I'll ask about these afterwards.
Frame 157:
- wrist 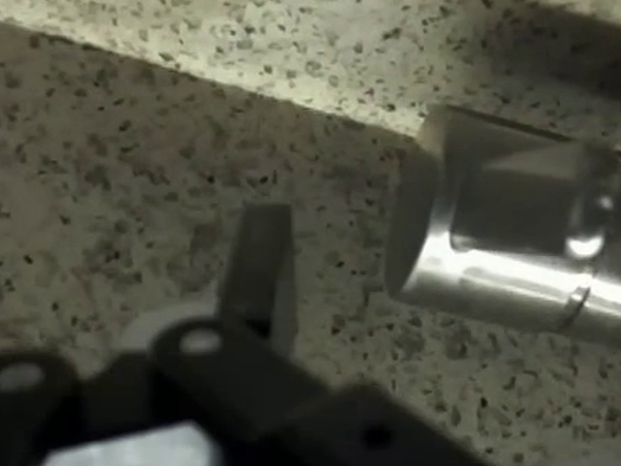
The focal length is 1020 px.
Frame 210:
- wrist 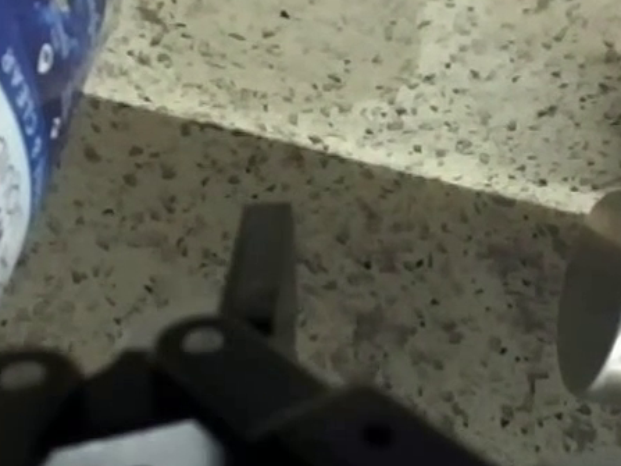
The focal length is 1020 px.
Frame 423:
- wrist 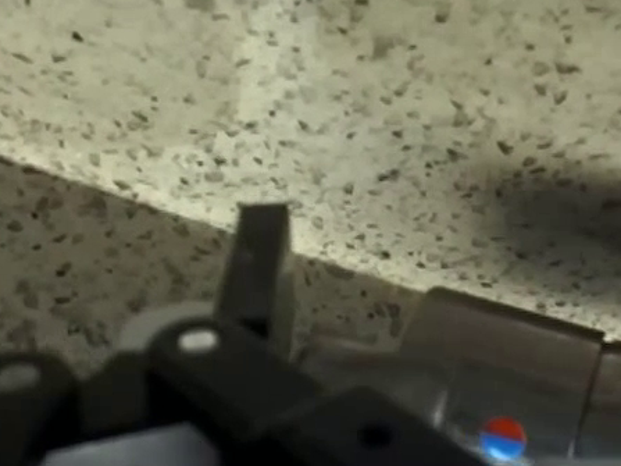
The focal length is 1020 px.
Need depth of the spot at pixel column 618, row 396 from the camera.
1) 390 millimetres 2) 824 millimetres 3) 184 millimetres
3
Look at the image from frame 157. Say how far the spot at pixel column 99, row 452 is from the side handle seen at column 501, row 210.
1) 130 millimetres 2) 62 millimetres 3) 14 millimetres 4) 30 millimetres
1
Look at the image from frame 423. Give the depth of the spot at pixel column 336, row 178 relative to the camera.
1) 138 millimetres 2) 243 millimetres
2
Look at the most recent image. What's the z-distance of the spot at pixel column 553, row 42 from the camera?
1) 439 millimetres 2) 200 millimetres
2
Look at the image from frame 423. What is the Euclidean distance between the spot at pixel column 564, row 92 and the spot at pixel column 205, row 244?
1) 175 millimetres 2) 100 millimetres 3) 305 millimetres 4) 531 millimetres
2
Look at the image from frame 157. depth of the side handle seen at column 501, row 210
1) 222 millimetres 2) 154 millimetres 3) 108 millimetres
1
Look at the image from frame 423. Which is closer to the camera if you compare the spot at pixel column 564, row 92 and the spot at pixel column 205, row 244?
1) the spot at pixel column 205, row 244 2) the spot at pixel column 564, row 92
2
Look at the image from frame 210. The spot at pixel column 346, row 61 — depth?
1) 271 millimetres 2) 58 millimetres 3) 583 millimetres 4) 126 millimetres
1
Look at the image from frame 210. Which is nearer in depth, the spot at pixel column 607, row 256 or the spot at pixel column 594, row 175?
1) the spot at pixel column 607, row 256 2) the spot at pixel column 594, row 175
1
